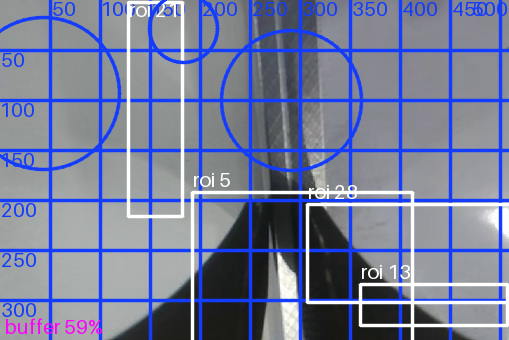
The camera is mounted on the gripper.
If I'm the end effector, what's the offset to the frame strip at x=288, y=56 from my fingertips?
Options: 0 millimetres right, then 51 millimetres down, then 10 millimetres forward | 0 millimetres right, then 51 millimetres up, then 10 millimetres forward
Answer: 0 millimetres right, then 51 millimetres up, then 10 millimetres forward
